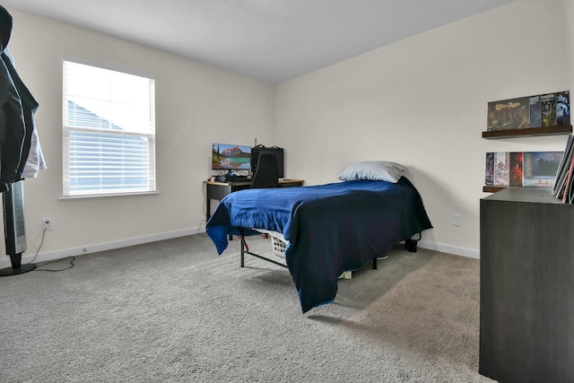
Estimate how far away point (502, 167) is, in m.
2.645
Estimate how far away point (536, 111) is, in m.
2.457
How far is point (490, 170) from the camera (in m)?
2.715
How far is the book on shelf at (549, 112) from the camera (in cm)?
239.6
